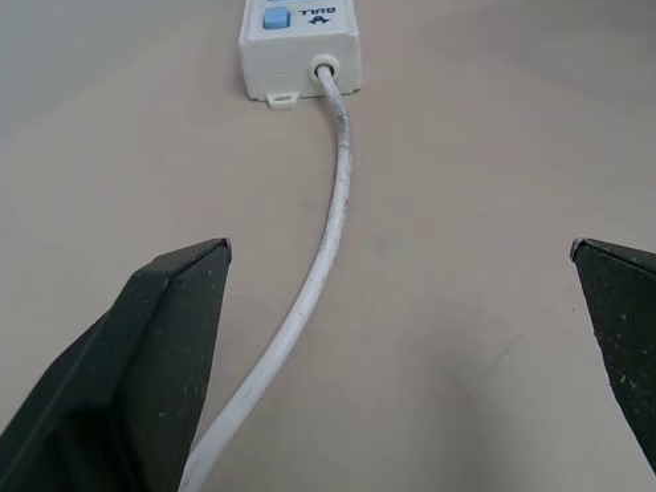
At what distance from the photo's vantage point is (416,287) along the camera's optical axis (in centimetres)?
17.5

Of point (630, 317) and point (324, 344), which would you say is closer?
point (630, 317)

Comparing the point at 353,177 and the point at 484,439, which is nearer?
the point at 484,439

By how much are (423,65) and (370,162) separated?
8.6 cm

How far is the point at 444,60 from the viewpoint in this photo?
0.273 metres

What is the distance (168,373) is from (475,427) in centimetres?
9.9

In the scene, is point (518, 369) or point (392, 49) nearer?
point (518, 369)

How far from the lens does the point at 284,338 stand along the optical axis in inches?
6.33

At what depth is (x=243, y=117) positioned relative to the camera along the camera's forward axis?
0.829 feet

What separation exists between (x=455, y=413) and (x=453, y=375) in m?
0.011

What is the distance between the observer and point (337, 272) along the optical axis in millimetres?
182

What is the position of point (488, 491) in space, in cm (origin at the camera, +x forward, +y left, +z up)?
(13.2, -4.0, -6.2)

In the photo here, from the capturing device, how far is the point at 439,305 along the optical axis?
0.170m

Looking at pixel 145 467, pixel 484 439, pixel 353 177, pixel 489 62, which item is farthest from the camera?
pixel 489 62

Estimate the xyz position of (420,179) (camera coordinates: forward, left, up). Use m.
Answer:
(0.210, -0.038, 0.027)

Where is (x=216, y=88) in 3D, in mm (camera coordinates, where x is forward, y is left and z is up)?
(273, 58, 83)

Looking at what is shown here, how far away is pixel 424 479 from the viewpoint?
0.136 meters

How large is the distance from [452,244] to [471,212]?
0.73 inches

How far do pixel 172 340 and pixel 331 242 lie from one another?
116mm

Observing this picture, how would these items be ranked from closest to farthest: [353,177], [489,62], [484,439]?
[484,439] < [353,177] < [489,62]

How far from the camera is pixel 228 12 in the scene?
33.3 centimetres

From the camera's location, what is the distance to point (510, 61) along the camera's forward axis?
0.876 feet
